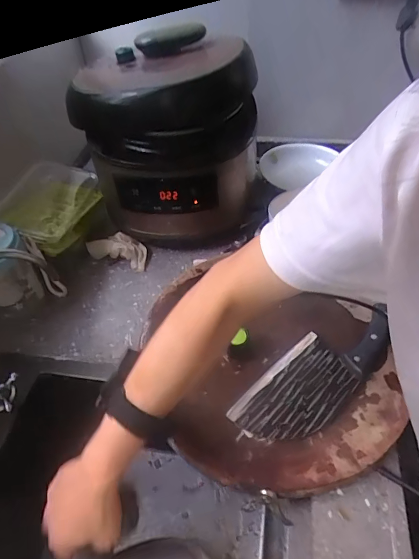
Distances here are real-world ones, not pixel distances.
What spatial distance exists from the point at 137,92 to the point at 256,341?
37.7 cm

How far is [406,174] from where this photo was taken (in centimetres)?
20.2

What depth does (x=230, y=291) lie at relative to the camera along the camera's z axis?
0.344 metres

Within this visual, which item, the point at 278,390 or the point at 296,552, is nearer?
the point at 296,552

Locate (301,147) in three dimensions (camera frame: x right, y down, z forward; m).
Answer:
(0.211, -0.302, 0.913)

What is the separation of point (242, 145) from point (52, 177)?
1.245ft

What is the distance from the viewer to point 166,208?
0.631 metres

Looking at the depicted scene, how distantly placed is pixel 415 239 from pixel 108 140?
640 millimetres

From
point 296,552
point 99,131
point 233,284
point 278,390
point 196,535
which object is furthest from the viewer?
point 99,131

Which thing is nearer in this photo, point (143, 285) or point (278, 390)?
point (278, 390)

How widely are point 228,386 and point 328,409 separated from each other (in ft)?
0.395

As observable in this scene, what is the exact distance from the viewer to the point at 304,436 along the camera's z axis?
1.442 feet

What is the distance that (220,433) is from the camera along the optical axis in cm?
44.7

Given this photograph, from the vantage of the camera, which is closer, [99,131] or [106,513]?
[106,513]

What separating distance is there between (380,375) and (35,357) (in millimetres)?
473

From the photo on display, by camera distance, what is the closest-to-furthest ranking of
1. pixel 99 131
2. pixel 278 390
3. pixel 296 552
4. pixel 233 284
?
pixel 233 284 < pixel 296 552 < pixel 278 390 < pixel 99 131

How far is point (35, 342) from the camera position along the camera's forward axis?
600 mm

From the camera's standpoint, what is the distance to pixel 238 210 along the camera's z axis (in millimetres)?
709

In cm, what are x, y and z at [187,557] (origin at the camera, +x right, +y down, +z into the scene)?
(-2.3, 29.9, 43.0)

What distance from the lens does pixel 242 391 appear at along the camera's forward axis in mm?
492

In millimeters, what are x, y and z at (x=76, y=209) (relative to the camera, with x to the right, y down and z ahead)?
(-233, -122, 696)

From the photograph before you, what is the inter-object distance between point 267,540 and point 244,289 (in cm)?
45.3

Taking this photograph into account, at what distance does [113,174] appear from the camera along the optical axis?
0.594m
